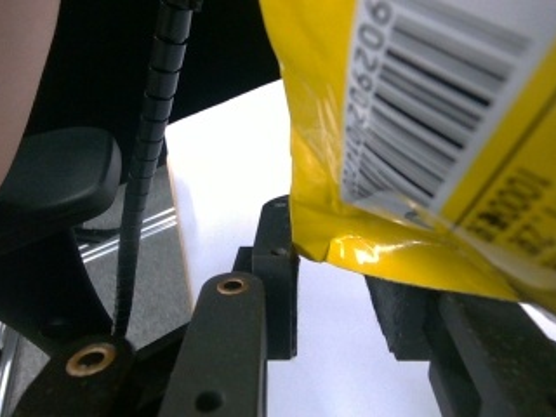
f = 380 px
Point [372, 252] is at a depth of 6.6 cm.
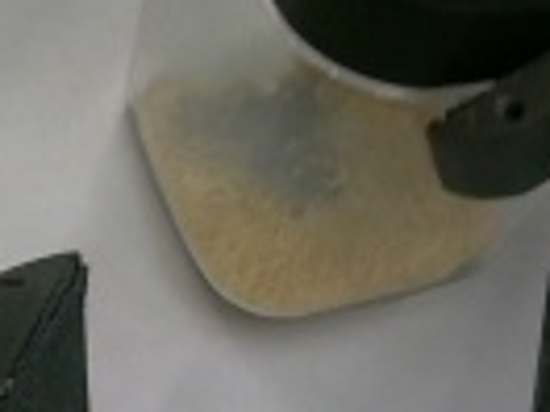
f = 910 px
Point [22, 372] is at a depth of 7.7 cm.
